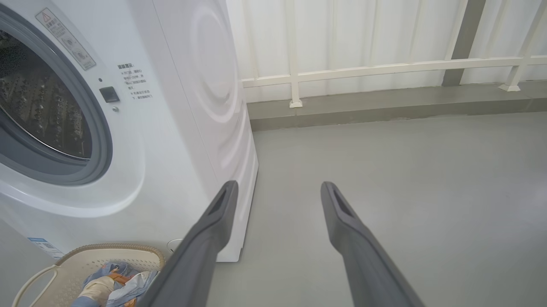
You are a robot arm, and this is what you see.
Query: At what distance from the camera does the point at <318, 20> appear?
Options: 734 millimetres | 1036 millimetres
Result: 1036 millimetres
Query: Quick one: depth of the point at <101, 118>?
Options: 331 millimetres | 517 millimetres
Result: 331 millimetres
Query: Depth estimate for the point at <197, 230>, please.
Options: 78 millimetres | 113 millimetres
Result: 78 millimetres
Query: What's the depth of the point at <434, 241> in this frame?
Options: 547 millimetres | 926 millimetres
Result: 547 millimetres
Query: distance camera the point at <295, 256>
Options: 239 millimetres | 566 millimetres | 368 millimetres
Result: 566 millimetres
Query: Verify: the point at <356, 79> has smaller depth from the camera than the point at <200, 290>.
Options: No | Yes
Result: No
